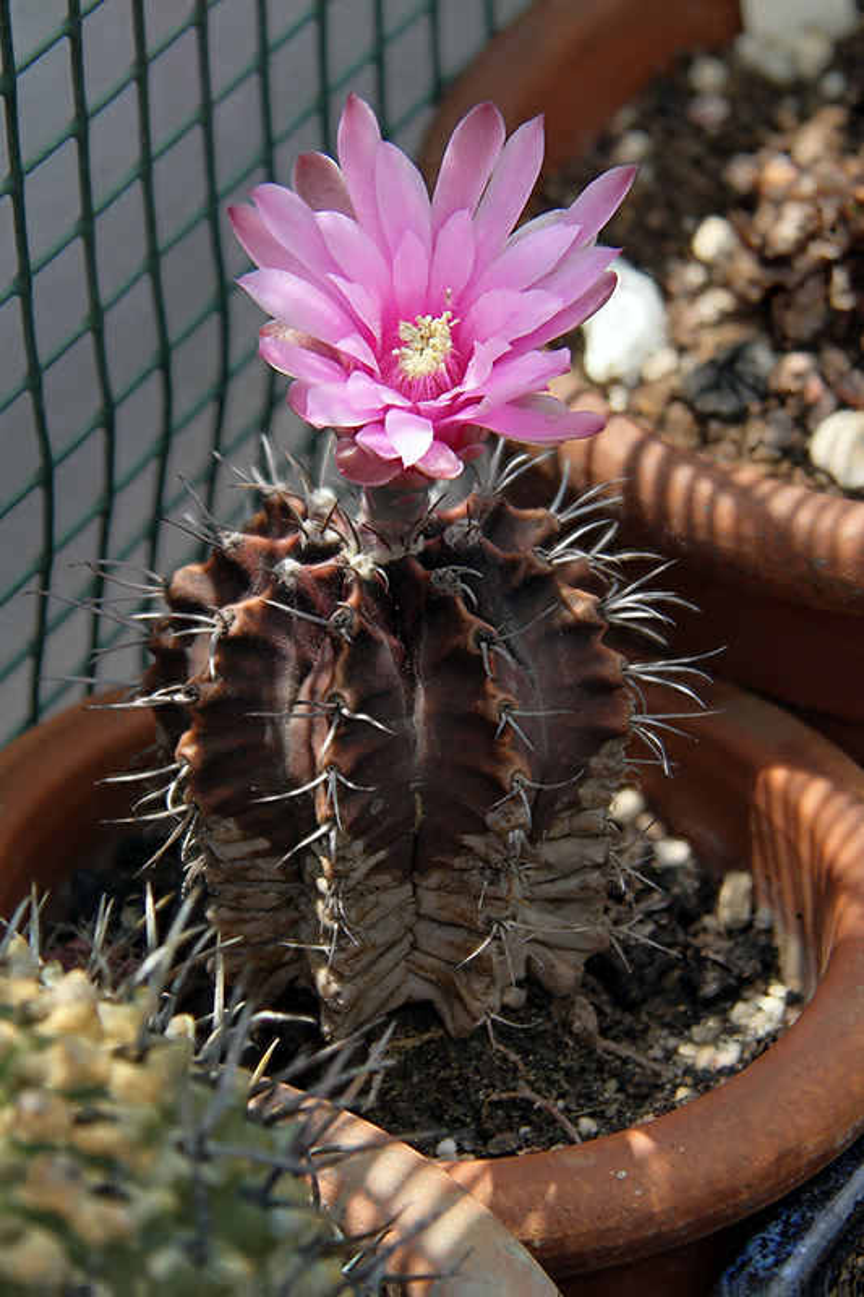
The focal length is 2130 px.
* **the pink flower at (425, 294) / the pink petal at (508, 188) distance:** 15 mm
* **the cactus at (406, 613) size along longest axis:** 100 mm
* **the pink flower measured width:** 39 mm
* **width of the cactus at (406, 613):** 55 mm
